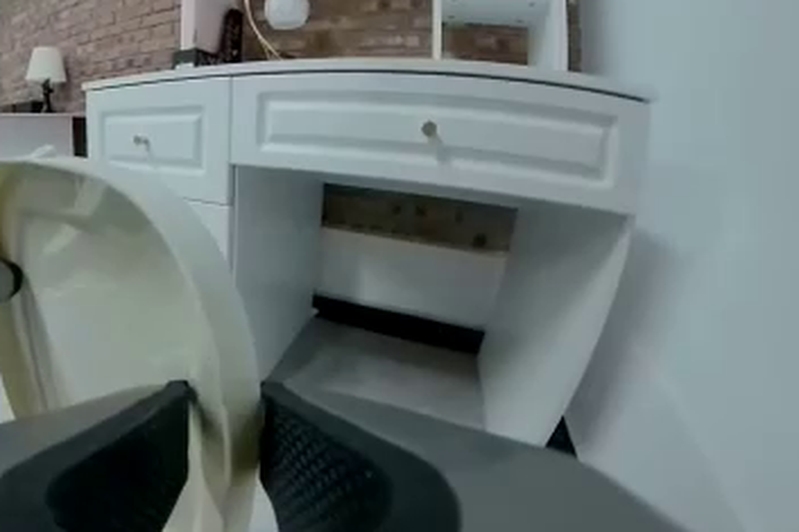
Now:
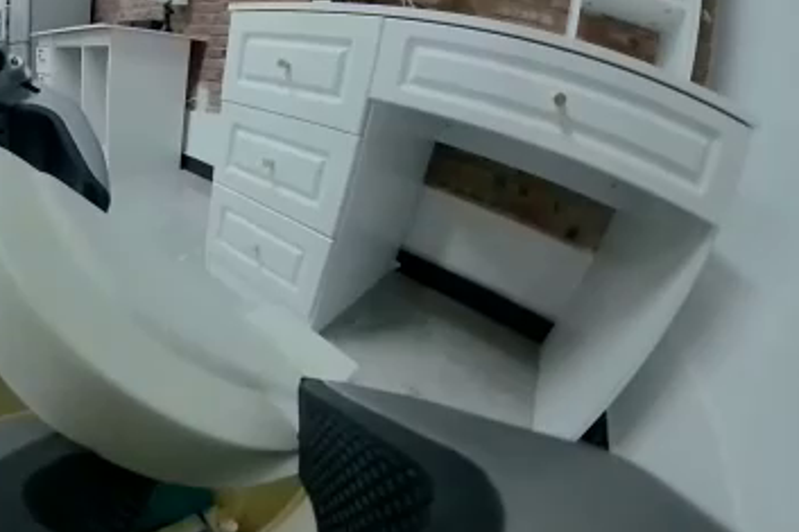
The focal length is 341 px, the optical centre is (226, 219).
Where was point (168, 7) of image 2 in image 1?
[47, 87]
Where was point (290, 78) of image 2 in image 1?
[151, 153]
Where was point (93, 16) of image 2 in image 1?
out of view
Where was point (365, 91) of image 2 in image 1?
[226, 157]
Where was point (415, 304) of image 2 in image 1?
[341, 347]
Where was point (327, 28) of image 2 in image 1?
[178, 96]
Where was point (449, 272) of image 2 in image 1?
[367, 307]
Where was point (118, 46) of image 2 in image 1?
out of view
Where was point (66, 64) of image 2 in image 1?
out of view
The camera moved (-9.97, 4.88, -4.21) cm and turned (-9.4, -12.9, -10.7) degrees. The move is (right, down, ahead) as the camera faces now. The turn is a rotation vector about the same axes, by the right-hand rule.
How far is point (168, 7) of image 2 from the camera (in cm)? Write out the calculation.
Match in image 1: (47, 87)
Lens distortion: too large to triangulate
Depth by eye ≈ 173.9 cm
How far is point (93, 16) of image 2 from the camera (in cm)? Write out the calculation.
Match in image 1: out of view, so can't triangulate
Depth by eye ≈ 253.5 cm
